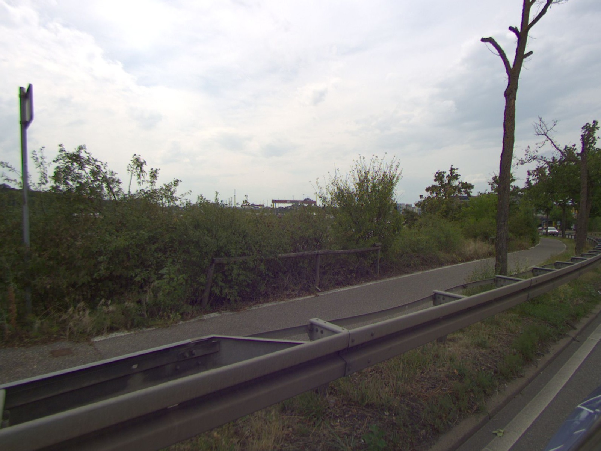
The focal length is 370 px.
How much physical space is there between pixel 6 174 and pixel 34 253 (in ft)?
3.12

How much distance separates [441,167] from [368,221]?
2853 centimetres

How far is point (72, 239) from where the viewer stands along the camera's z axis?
4.48 m

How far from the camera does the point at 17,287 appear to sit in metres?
3.67

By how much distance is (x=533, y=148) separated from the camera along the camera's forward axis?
681 inches

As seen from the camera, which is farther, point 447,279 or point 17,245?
point 447,279

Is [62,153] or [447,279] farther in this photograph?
[447,279]

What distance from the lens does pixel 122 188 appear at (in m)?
6.08

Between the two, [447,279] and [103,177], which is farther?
[447,279]

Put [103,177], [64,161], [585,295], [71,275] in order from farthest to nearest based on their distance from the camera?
1. [585,295]
2. [103,177]
3. [64,161]
4. [71,275]

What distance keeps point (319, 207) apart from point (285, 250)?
69.2 inches

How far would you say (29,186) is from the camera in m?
4.07

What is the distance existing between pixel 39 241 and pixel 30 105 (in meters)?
1.54

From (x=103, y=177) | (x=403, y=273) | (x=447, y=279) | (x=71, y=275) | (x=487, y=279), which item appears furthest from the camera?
(x=403, y=273)

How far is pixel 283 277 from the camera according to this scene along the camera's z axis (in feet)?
23.9

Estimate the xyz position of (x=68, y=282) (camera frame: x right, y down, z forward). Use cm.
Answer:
(-257, 61, 408)

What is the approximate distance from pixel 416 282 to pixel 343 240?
1872mm

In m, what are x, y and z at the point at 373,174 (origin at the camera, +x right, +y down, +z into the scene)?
(1.93, -1.29, 9.96)

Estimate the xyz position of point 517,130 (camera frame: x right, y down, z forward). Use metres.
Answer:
(3.83, -1.62, 6.68)

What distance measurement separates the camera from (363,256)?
32.8 feet

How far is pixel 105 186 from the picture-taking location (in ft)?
18.0

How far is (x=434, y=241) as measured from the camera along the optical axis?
1270cm

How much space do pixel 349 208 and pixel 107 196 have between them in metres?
5.60
